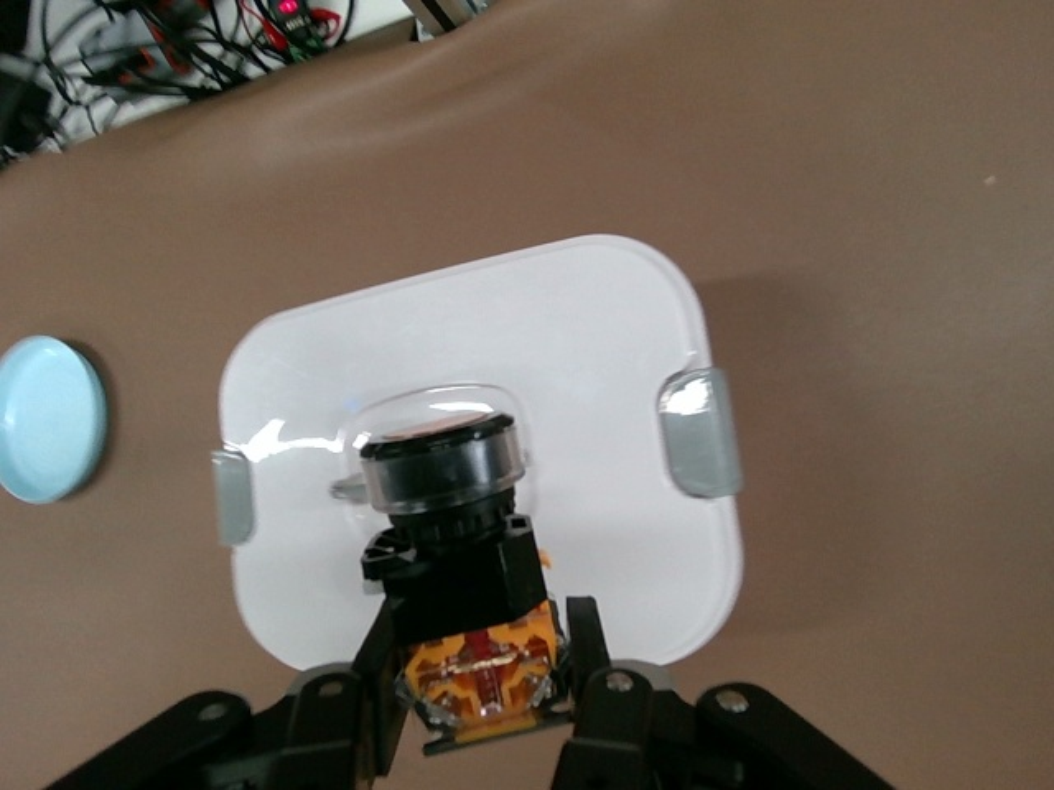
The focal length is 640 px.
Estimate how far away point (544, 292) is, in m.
0.357
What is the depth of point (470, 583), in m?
0.129
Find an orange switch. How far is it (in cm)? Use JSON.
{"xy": [447, 469], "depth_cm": 12.7}
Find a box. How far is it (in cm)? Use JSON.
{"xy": [577, 329], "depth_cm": 35.0}
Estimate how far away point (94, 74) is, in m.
0.685
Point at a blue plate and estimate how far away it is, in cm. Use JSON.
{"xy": [48, 417], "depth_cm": 69.9}
